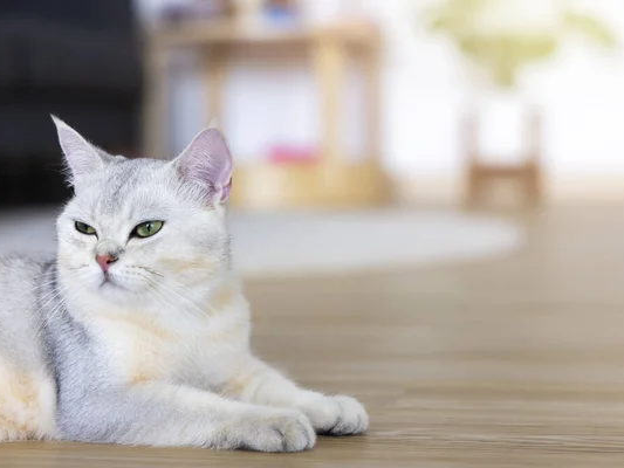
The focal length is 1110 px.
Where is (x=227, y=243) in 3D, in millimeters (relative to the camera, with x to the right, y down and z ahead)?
(-106, 12, 1385)

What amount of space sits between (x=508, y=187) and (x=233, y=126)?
1562 millimetres

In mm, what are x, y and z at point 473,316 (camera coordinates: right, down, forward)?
(341, 174, 2338)

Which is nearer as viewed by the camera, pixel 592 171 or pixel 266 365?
pixel 266 365

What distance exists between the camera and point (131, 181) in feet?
4.44

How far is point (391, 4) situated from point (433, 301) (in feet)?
12.2

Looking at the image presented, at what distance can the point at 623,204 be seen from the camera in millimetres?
5741

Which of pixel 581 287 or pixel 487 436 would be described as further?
pixel 581 287

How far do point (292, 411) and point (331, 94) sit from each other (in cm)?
433

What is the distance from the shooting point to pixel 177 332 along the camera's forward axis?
132cm

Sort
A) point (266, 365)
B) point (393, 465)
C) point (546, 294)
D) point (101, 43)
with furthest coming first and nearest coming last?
point (101, 43) → point (546, 294) → point (266, 365) → point (393, 465)

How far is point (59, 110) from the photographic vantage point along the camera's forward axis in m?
4.46

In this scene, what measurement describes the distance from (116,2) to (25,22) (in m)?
0.82

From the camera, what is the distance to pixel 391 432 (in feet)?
4.37

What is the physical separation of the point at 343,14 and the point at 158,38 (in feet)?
3.15

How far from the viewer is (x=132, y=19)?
5178mm

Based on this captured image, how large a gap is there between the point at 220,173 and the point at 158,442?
338 millimetres

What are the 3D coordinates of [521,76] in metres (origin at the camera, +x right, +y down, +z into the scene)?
(1.12, -0.84, 5.92)

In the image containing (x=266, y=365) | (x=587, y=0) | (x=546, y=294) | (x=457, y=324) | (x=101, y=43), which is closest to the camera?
(x=266, y=365)

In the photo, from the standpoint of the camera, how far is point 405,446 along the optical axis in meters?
1.26

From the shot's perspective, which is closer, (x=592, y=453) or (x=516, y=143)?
(x=592, y=453)

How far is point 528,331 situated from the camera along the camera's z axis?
2.13 metres

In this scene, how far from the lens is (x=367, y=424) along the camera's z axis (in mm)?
1330
